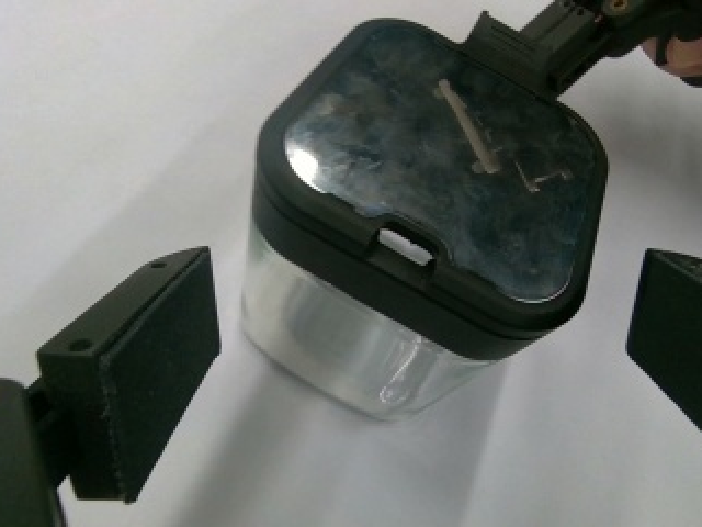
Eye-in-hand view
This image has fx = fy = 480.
Estimate the distance between the camera and the surface at x=233, y=451. (in centimeters)
Answer: 14.0 cm
Distance from camera to the surface at x=123, y=40: does it exceed 50 cm?
Answer: no
The surface at x=492, y=231 from the surface at x=123, y=40, distance in centimeters?
Answer: 20.4 cm
am i right that the surface at x=542, y=163 is further from camera than the surface at x=529, y=400
Answer: no
If you stretched a string from the surface at x=542, y=163 straight to the surface at x=112, y=200, how long would it be in centimeters?
Answer: 14.6 cm
Estimate how far the surface at x=29, y=66 lies from the surface at x=529, y=400 in the physical scene. (in centimeters)
Answer: 23.7 cm
Farther one, the surface at x=29, y=66 or the surface at x=492, y=231?
Answer: the surface at x=29, y=66
